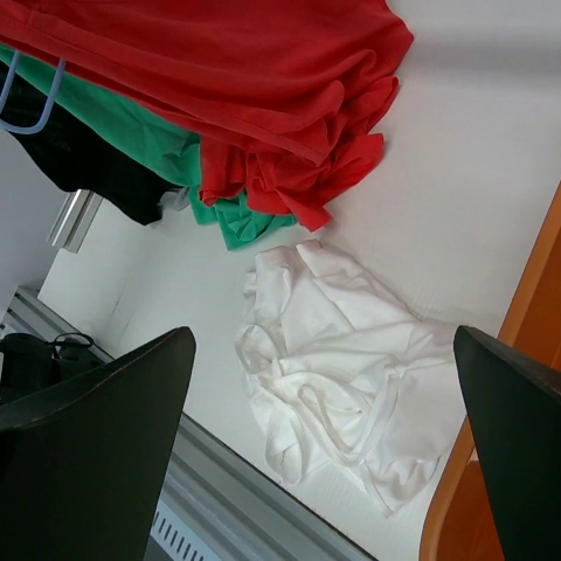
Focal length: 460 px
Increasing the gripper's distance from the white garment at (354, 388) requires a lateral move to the left.
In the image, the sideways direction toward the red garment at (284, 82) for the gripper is left.
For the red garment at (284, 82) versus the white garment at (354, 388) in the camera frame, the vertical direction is up.
